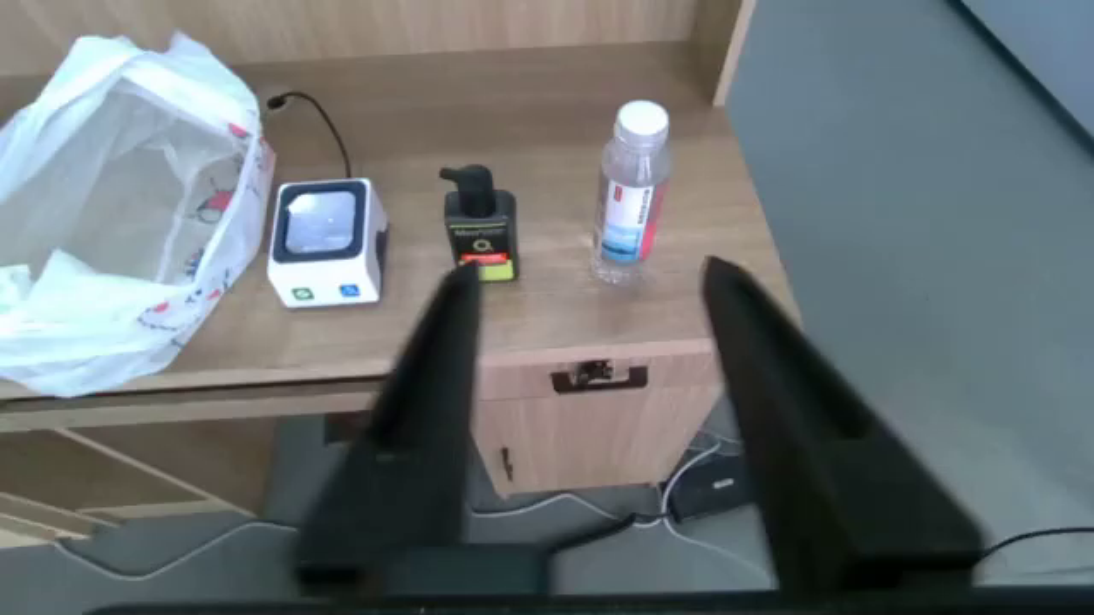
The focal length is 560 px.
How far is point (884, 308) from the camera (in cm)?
141.5
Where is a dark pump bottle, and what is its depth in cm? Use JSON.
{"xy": [481, 207], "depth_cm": 49.0}
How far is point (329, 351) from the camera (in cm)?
53.9
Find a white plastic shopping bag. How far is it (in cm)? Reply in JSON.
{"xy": [139, 154], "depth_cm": 59.0}
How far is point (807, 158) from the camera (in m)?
1.655
